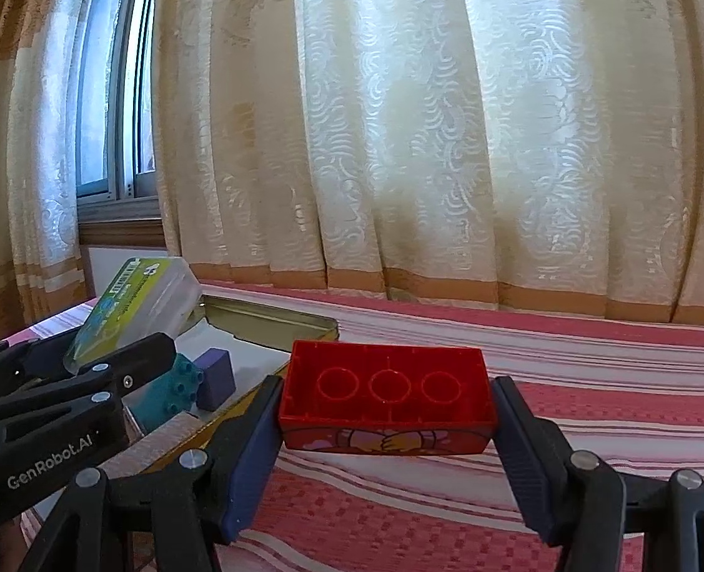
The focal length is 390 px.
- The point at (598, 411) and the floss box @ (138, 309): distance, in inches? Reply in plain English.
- Roughly 13.1 inches.
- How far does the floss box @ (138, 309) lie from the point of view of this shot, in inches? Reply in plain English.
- Somewhere near 6.4 inches.
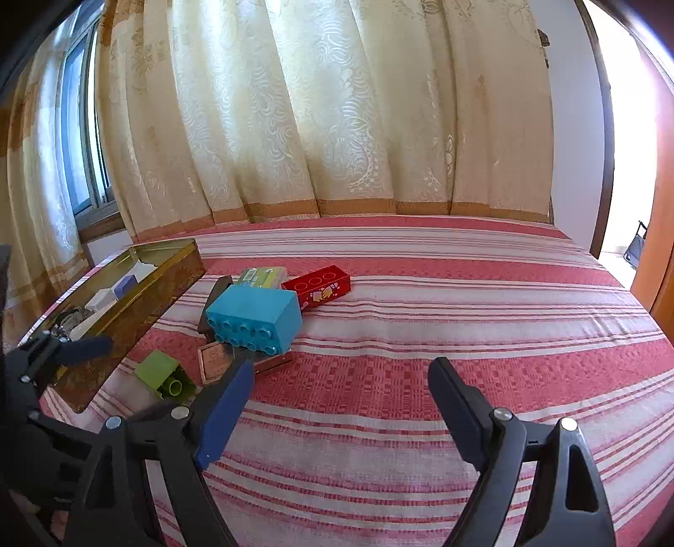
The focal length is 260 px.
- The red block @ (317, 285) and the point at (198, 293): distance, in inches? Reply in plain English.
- Roughly 6.7 inches.
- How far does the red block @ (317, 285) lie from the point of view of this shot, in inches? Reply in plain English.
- Somewhere near 9.9 inches.
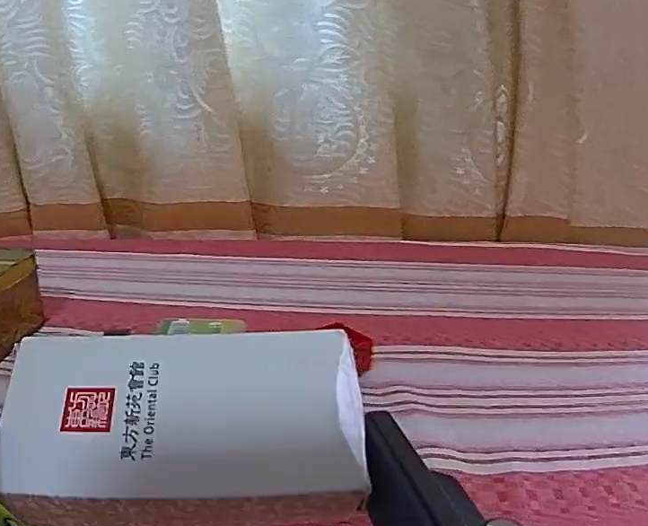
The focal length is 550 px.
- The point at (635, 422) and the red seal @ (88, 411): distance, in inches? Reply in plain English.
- Roughly 11.3 inches.
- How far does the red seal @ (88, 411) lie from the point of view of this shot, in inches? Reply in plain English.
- Somewhere near 4.1 inches.
